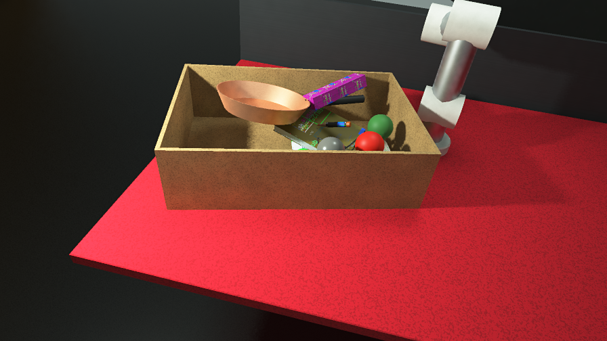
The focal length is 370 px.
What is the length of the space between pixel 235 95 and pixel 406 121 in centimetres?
46.2

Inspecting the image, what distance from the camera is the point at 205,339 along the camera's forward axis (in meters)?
1.34

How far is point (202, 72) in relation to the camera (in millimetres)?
1050

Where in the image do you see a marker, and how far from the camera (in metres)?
(336, 124), 0.972 metres

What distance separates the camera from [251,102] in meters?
1.00

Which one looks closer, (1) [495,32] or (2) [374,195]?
(2) [374,195]

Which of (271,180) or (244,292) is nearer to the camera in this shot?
(244,292)

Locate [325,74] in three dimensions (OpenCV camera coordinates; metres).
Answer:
(0.064, -0.282, 1.087)

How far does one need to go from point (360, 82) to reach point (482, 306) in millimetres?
630

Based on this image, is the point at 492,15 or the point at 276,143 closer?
the point at 492,15

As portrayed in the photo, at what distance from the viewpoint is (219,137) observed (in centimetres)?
106.9

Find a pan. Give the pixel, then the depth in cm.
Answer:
(269, 101), 104.9 cm

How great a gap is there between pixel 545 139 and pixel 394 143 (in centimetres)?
55.6

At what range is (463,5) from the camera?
0.88m

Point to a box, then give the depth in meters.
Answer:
(336, 91), 1.003 meters

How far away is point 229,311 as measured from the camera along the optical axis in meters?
1.43

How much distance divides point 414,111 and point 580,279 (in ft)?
1.69

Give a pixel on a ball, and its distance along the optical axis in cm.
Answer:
(381, 125), 94.4 cm

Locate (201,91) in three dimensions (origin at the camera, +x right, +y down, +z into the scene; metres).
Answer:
(-0.298, -0.233, 1.086)

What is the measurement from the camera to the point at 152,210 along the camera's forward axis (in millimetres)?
838

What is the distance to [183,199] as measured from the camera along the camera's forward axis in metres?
0.83
